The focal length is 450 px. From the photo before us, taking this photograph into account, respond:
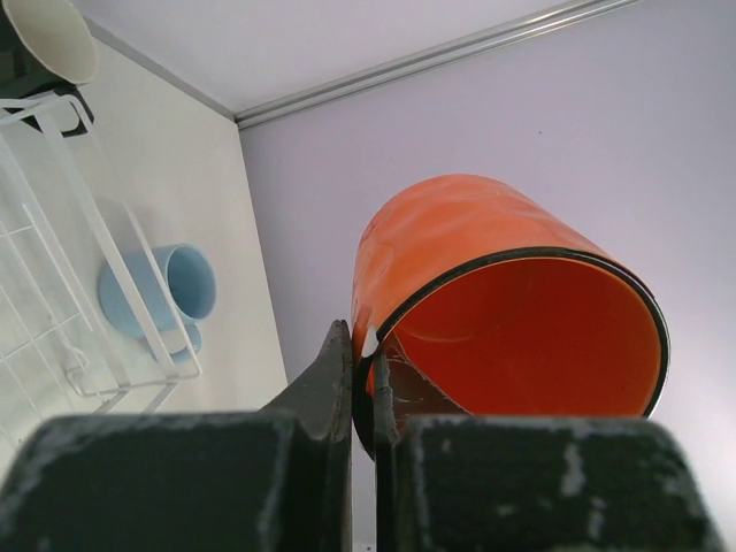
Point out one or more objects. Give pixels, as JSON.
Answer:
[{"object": "light blue cup", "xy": [158, 294]}]

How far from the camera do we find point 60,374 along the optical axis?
42.5cm

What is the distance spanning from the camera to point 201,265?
54.8 cm

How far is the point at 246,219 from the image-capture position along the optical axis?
860 millimetres

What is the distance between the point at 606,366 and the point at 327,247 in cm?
78.6

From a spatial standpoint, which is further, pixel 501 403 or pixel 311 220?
pixel 311 220

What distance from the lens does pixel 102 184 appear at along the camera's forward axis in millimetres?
529

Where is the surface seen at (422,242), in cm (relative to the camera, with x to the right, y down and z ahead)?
(1.5, -1.0, 12.8)

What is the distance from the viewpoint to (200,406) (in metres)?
0.608

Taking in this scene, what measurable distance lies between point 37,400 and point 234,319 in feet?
1.158

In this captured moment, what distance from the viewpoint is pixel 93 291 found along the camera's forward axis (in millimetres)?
482

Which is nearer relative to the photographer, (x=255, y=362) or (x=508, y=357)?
(x=508, y=357)

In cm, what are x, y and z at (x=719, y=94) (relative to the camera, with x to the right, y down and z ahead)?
(59.8, -31.3, 76.1)

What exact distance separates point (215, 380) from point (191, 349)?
0.903 ft

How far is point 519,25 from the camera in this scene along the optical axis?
0.813 m

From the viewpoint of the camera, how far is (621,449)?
0.106ft

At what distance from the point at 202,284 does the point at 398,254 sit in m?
0.474

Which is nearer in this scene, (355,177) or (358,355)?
(358,355)
